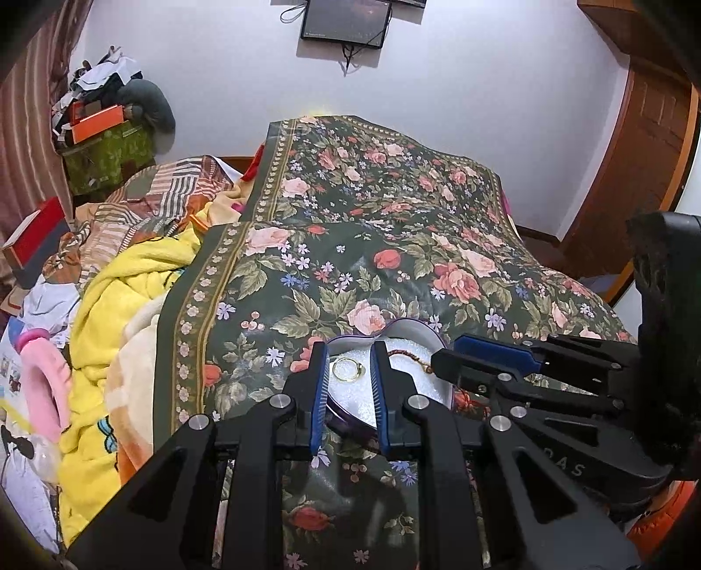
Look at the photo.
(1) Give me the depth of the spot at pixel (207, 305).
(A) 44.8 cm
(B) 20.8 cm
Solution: (B) 20.8 cm
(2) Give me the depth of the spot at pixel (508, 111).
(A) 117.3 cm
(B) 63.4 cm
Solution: (A) 117.3 cm
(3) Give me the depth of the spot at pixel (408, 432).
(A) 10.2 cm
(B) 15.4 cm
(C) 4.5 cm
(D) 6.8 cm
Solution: (D) 6.8 cm
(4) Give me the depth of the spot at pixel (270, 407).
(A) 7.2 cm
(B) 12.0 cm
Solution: (A) 7.2 cm
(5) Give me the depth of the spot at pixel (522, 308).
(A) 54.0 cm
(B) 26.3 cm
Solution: (B) 26.3 cm
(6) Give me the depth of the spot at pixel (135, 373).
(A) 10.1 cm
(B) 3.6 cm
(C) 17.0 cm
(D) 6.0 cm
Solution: (C) 17.0 cm
